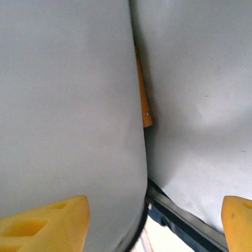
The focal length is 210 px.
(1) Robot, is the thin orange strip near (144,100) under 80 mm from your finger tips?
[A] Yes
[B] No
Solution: B
